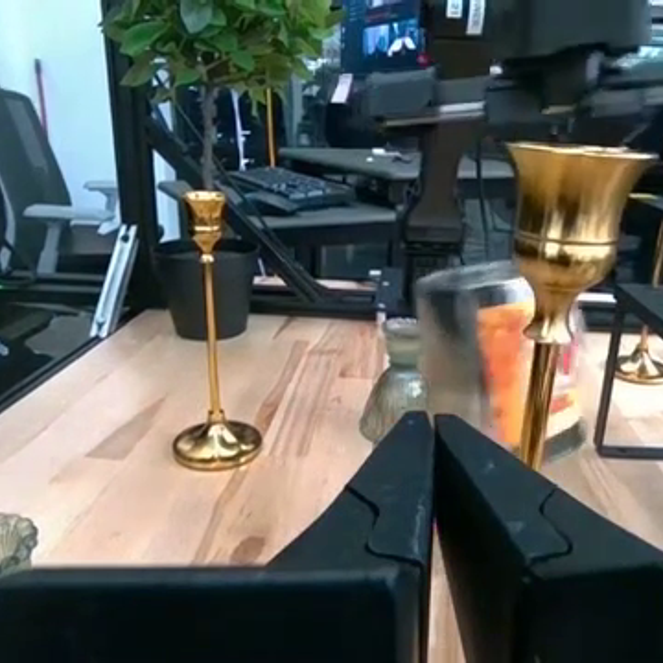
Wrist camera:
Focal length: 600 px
Relative to the gripper, is the tall brass candlestick located at column 218, row 444 on the left?
Answer:
yes
Checking: how far is the tall brass candlestick located at column 218, row 444 from my camera right now in mm?
Answer:
451
How much up-down offset separates the tall brass candlestick located at column 218, row 444 from the TCP's approach line in the tool frame in mm? Positive means up.
Answer:
-181
